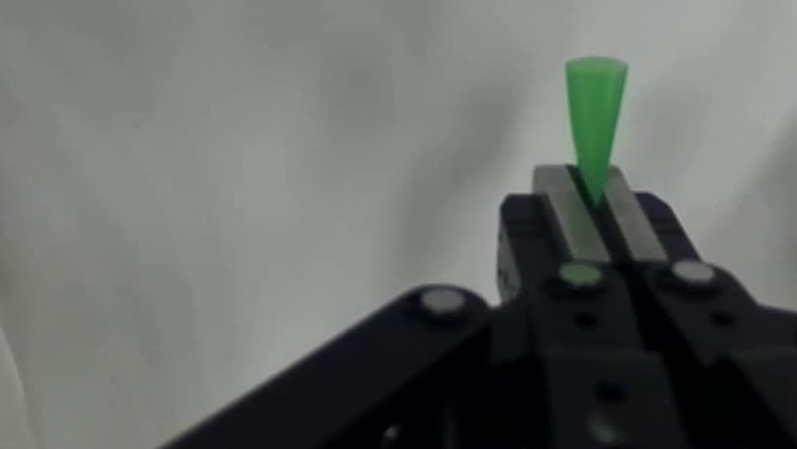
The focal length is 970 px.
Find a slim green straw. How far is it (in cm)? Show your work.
Position in the image: (595, 72)
Edge pixels: (596, 57), (596, 204)
Span in pixels = 204 - 57 = 147 px
Real span ≈ 2.4 cm
Depth = focal length * real span / span in pixels = 970 * 2.4 / 147 = 15.8 cm
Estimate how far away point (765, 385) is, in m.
0.098
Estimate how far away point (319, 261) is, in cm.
19.3
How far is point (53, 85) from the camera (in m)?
0.177
